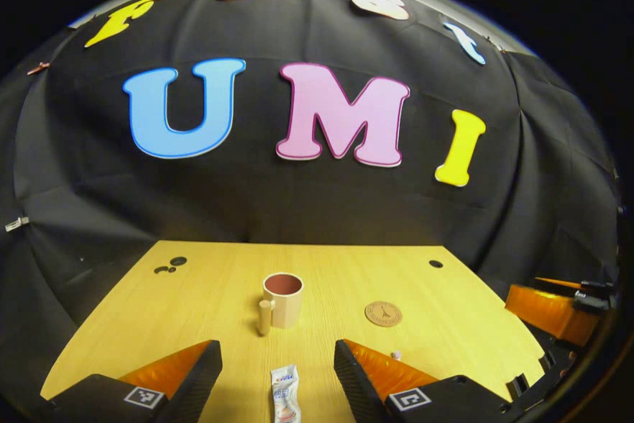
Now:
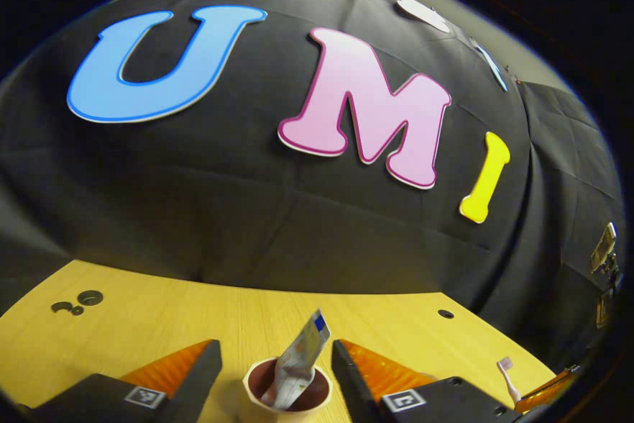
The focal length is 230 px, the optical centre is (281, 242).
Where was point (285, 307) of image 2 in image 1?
[304, 261]
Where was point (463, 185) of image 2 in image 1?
[439, 156]
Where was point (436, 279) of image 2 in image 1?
[434, 231]
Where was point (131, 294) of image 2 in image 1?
[204, 256]
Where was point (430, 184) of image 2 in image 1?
[397, 162]
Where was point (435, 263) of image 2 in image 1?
[422, 221]
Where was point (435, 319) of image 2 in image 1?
[425, 269]
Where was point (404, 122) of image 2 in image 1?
[364, 123]
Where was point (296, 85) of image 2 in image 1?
[280, 117]
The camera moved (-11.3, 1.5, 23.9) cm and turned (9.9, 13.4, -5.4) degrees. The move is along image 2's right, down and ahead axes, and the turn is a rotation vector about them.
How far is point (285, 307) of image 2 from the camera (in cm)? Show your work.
Same point in image 1: (304, 261)
Lens distortion: too large to triangulate
Depth by eye ≈ 42.7 cm
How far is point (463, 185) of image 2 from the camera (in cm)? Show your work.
Same point in image 1: (439, 156)
Lens distortion: too large to triangulate
Depth by eye ≈ 41.1 cm
